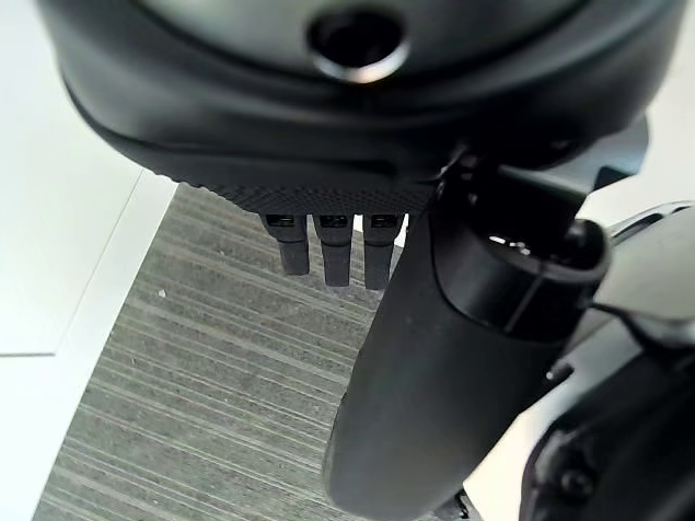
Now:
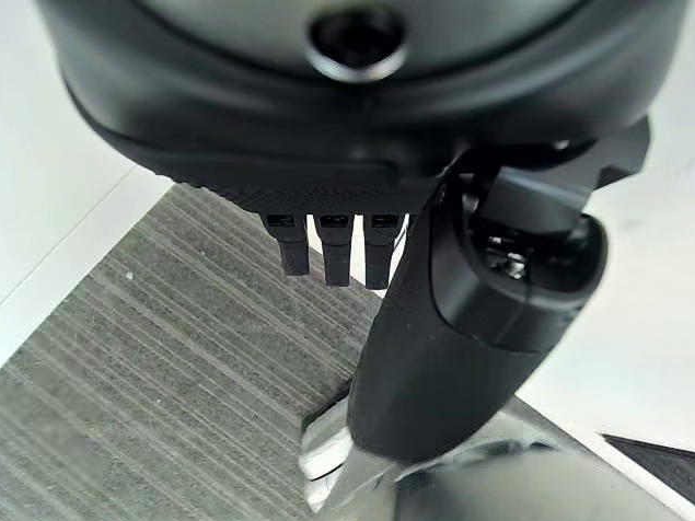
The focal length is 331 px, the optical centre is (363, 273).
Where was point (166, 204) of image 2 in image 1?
[173, 215]
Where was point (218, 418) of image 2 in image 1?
[284, 401]
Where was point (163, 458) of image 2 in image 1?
[247, 448]
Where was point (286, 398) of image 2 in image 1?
[340, 367]
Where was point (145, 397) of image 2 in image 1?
[213, 400]
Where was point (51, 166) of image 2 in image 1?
[55, 206]
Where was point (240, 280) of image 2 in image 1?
[264, 269]
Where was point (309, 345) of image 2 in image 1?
[346, 313]
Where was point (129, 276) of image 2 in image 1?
[162, 294]
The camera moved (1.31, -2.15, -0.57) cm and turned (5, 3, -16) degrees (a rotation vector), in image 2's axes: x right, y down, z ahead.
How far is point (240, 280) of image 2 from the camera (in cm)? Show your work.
Same point in image 1: (264, 269)
Lens distortion: small
With the camera's turn undone = (264, 269) rotated by (-5, -3, 16) degrees = (246, 268)
Parallax in y = 268 - 280 = -12 px
Pixels from centre = 268 - 273 = -5 px
Depth = (focal length · move down - pixels from centre · move ahead) / parallax = (331 · (-2.15) - (-5) · (-0.57)) / (-12) = (-711.65 - 2.85) / (-12) = -714.5 / (-12) = 59.5 cm
